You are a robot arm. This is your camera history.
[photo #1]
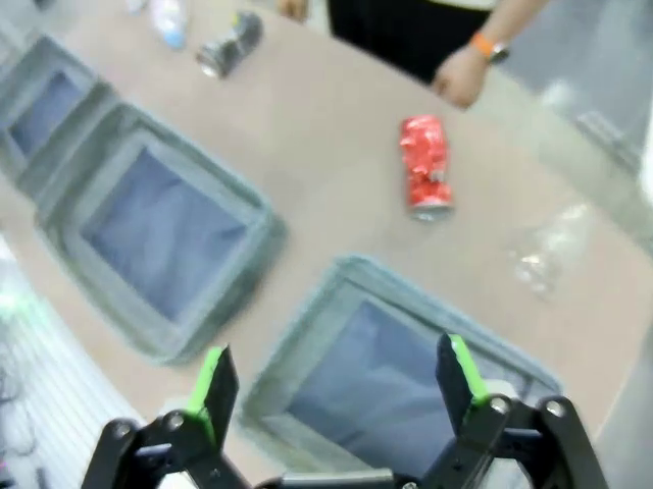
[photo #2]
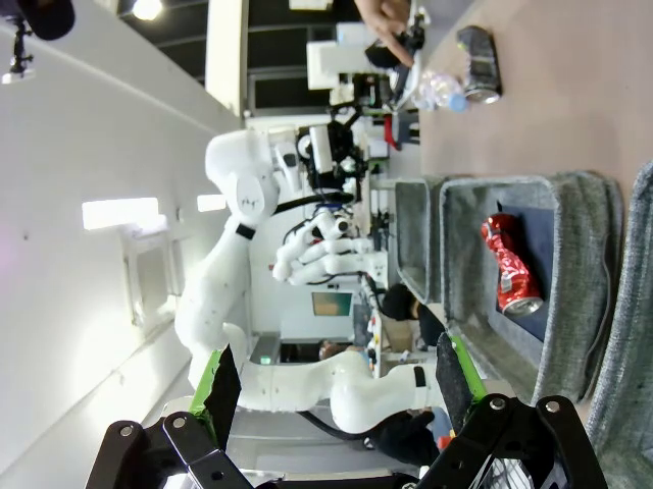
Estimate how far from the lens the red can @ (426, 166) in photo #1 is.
about 16.9 in
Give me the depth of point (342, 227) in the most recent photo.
about 88.3 in
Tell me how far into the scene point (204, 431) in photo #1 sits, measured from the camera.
about 3.6 in
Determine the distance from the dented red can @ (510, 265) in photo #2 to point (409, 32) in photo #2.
about 50.1 in
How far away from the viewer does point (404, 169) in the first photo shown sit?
about 18.6 in
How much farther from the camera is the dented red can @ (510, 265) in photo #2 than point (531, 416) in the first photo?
12.3 in
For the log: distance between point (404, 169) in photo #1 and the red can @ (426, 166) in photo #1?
about 1.8 in
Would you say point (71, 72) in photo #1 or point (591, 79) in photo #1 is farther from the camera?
point (591, 79) in photo #1
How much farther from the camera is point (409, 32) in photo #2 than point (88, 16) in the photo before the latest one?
26.3 in
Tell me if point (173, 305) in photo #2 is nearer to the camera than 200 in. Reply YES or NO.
YES
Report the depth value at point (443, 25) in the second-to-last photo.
about 21.5 in
